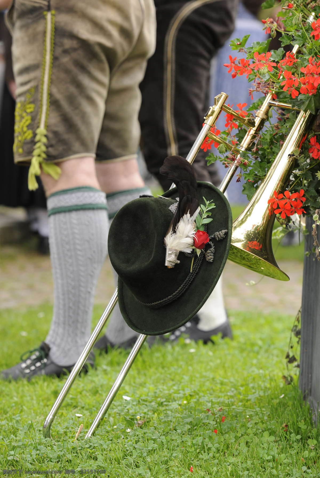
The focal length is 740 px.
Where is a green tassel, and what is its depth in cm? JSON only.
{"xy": [40, 161], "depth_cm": 169.2}
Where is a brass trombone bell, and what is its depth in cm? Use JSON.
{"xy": [262, 213], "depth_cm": 133.9}
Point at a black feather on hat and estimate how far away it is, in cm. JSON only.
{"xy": [183, 209], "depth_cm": 126.3}
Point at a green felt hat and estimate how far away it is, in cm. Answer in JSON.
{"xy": [151, 267], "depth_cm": 125.6}
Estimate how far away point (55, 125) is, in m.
1.691
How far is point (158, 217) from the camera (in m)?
1.263
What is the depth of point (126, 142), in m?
1.936
